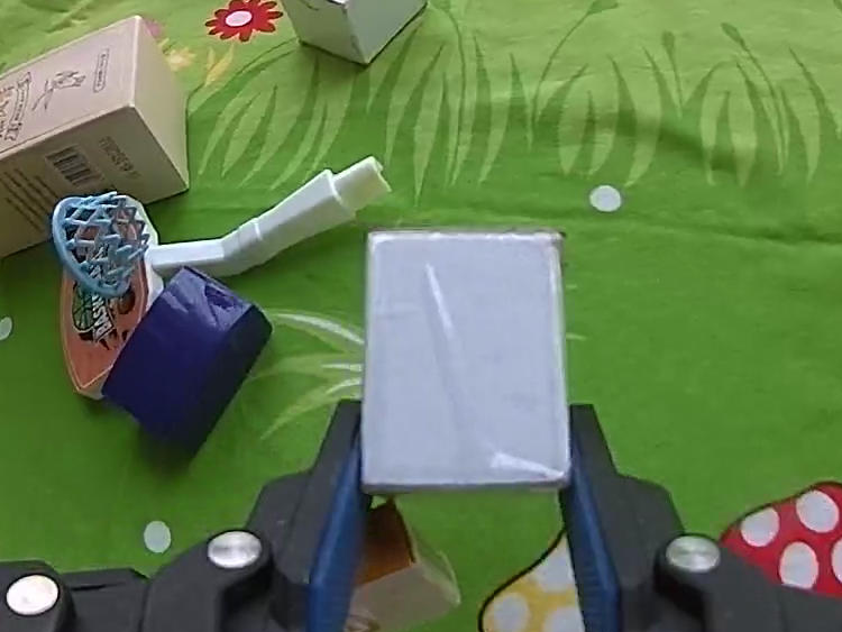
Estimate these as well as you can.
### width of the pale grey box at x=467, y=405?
roughly 32 mm

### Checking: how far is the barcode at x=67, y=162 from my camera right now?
roughly 213 mm

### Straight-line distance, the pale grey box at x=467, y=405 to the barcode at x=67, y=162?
roughly 186 mm

